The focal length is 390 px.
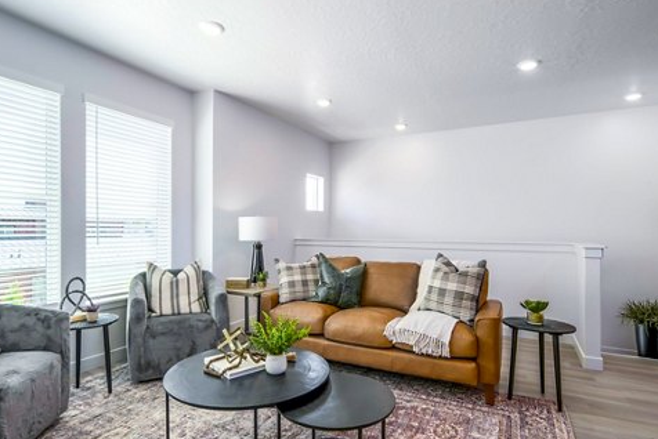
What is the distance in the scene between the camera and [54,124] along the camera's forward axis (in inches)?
116

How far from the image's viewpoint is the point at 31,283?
2758mm

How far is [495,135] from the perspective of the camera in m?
5.40

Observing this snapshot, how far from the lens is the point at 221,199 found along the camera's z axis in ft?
13.6

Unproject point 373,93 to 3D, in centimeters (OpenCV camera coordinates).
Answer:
(47, -133, 417)

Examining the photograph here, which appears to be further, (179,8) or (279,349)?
(179,8)

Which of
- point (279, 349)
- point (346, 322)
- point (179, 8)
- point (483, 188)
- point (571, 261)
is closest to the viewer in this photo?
point (279, 349)

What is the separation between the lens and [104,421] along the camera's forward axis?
2.25m

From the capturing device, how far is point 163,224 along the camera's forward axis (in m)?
3.88

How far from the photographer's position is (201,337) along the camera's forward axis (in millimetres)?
2995

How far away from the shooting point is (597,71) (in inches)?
142

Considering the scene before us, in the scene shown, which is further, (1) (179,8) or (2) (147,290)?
(2) (147,290)

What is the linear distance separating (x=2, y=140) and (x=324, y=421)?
287cm

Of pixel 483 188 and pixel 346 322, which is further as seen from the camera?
pixel 483 188

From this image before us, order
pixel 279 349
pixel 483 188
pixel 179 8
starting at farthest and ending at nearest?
pixel 483 188, pixel 179 8, pixel 279 349

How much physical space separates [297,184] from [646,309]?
4.33m

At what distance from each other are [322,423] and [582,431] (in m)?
1.75

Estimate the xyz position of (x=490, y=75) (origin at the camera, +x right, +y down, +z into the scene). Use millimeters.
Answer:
(1483, -1327, 3692)

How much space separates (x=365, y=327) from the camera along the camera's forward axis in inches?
116

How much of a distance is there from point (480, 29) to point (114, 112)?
10.0 ft

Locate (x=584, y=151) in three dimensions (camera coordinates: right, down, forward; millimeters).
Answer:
(3157, -837, 4946)

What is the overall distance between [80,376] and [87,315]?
26.2 inches

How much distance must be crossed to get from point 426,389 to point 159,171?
3.16 meters
